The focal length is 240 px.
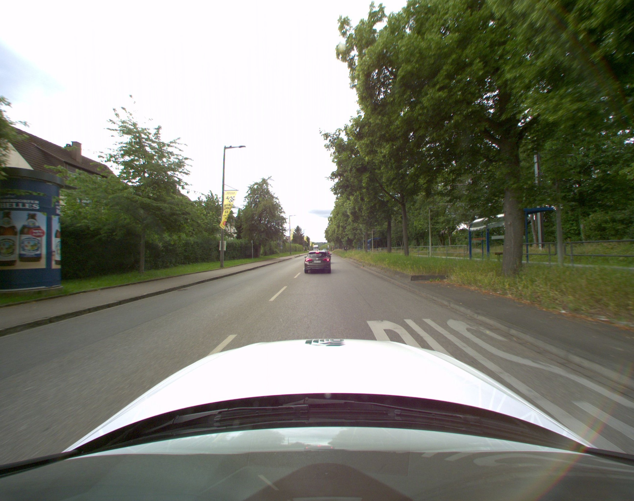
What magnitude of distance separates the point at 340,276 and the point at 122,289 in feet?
33.3

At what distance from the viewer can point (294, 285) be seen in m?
10.8

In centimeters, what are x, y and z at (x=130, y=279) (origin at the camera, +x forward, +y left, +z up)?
(1190, 959, -150)

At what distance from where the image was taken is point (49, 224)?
26.6 ft

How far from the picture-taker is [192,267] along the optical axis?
790 inches

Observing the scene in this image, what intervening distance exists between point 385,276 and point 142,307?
423 inches

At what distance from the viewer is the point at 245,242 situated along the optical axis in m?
37.7

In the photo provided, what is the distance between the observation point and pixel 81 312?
21.1 feet

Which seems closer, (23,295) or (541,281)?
(541,281)

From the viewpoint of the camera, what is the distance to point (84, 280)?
12.3 metres

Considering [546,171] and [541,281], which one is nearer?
[541,281]

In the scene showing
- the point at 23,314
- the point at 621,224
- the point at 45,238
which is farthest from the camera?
the point at 621,224

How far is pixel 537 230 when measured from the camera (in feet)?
80.0

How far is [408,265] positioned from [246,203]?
3335 cm

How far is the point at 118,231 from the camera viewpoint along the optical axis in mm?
14483

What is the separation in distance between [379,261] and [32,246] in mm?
16254

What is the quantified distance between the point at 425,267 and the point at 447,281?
1.18 metres

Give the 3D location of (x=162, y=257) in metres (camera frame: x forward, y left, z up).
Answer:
(18.45, 12.33, -0.62)

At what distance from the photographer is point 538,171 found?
6.95 metres

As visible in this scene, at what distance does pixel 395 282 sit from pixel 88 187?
15611 millimetres

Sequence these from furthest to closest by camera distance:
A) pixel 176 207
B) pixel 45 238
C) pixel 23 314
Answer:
pixel 176 207 → pixel 45 238 → pixel 23 314

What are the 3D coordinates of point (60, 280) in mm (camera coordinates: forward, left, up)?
(8477, 9324, -1115)

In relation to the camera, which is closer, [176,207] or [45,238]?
[45,238]
